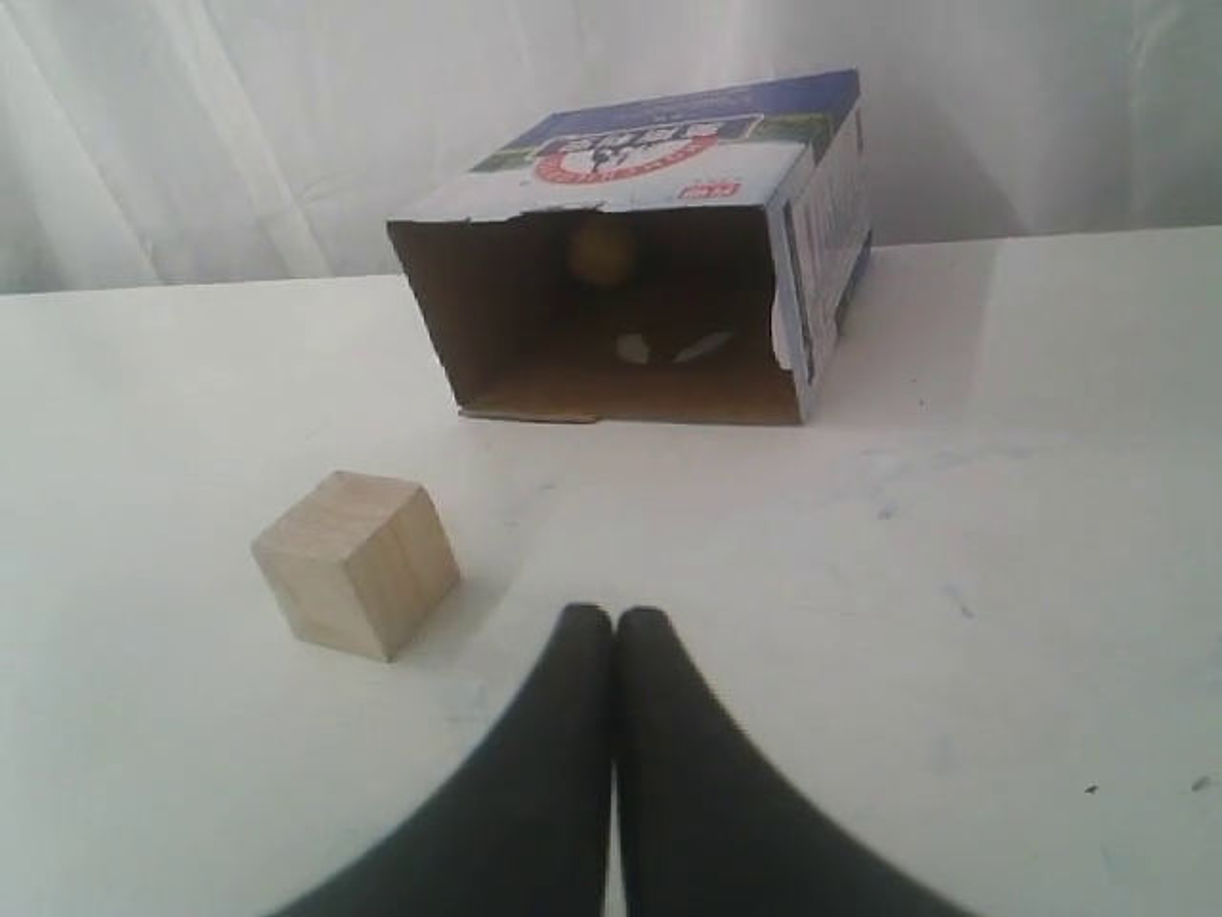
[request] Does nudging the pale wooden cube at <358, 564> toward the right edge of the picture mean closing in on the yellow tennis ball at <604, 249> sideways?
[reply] yes
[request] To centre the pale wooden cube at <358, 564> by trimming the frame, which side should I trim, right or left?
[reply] right
